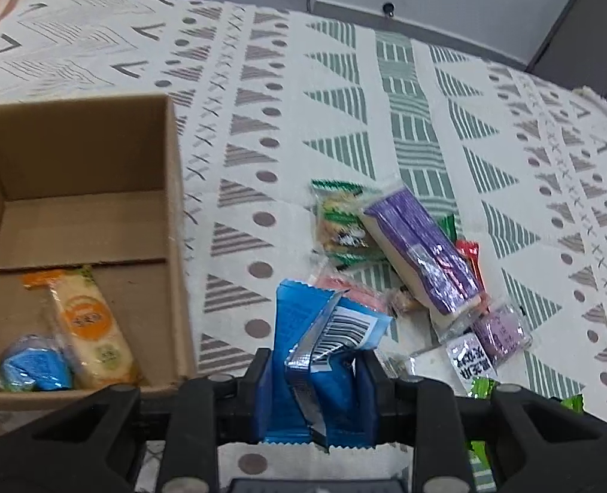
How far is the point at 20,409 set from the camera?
159mm

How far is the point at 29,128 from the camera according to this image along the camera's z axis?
0.27 meters

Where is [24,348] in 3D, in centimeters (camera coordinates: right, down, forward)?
(-17.2, 6.2, 23.0)

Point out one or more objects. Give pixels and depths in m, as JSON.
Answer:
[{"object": "green-edged cracker", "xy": [340, 224], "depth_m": 0.363}, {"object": "purple biscuit pack", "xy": [418, 248], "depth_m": 0.326}, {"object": "blue wafer packet", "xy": [325, 338], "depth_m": 0.141}, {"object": "orange cracker pack", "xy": [92, 326], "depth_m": 0.248}, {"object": "small blue sweet", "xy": [32, 368], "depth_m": 0.225}]

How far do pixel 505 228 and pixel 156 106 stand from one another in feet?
1.15

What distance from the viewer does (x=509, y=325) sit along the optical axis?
335 mm

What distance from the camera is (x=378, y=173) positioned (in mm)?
439

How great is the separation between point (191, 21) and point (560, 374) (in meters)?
0.60

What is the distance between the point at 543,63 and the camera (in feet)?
5.05

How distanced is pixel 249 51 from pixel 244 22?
7.6 cm

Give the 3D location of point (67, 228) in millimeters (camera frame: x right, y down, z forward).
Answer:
(-185, -15, 315)

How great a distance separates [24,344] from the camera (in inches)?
9.10

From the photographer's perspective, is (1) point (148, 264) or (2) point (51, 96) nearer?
(1) point (148, 264)

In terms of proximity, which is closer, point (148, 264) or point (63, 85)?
point (148, 264)

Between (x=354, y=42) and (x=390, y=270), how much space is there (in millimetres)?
374

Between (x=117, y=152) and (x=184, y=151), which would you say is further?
(x=184, y=151)

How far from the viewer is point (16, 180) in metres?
0.30

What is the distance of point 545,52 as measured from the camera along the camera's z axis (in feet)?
4.96
